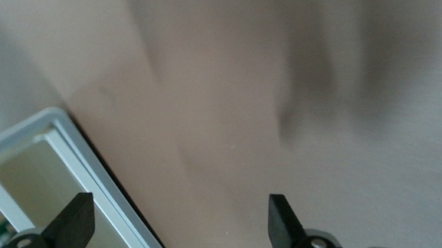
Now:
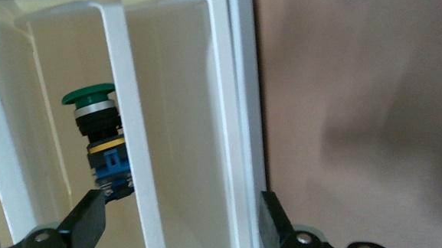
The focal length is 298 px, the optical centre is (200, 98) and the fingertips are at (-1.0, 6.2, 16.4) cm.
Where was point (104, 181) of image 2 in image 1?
out of view
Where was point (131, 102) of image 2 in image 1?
[22, 222]
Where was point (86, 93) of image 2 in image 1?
out of view
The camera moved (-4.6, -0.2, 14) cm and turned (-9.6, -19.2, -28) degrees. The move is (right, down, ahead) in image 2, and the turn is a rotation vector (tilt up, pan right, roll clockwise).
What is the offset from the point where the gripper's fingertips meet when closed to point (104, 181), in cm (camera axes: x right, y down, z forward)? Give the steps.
In image 1: out of view, so can't triangulate
Estimated depth ~ 19.3 cm
Right of the camera = (x - centre x) * depth / focal length = (104 - 200) * 19.3 / 298 = -6.2 cm
Down from the camera = (y - centre y) * depth / focal length = (181 - 98) * 19.3 / 298 = 5.4 cm
Offset = (right, down, depth) - fingertips = (-6.2, 5.4, 19.3) - (-1.0, 6.2, 16.4) = (-5.2, -0.8, 2.9) cm
Would closing now pinch that exact spot? no
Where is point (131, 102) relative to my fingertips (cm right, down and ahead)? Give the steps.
In image 1: (22, 222)
Lens distortion: small, but there's too little parallax to triangulate reliably
Estimated depth ~ 17.3 cm
Right of the camera = (x - centre x) * depth / focal length = (131 - 200) * 17.3 / 298 = -4.0 cm
Down from the camera = (y - centre y) * depth / focal length = (102 - 98) * 17.3 / 298 = 0.2 cm
Offset = (right, down, depth) - fingertips = (-4.0, 0.2, 17.3) - (-1.0, 6.2, 16.4) = (-3.0, -6.0, 0.9) cm
Would closing now pinch that exact spot? no
